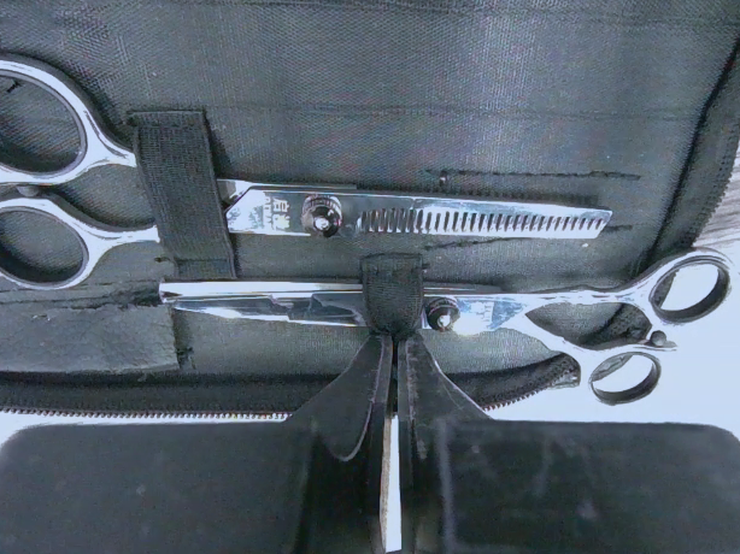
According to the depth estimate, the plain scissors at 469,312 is 14 cm from the camera.
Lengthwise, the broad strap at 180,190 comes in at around 4 cm.
